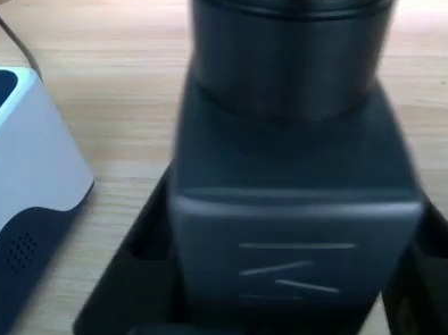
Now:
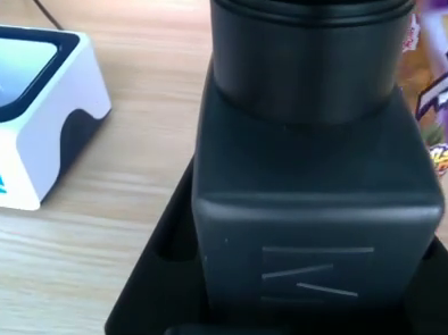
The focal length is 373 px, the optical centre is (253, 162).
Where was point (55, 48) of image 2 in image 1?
out of view
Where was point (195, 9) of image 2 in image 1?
hidden
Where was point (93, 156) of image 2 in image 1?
[67, 275]
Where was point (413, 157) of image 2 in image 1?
on the gripper
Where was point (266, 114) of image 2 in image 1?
on the gripper
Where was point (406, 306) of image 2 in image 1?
on the gripper
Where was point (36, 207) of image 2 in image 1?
out of view
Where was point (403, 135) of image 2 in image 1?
on the gripper
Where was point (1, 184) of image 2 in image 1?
out of view
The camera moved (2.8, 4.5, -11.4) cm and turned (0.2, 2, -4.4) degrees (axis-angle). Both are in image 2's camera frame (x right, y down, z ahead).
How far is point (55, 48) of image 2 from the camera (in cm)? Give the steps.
Match in image 1: out of view, so can't triangulate
Depth by eye ≈ 24.3 cm
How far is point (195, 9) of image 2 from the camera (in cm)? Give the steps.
Match in image 1: hidden, so can't triangulate
Depth by eye ≈ 44.7 cm
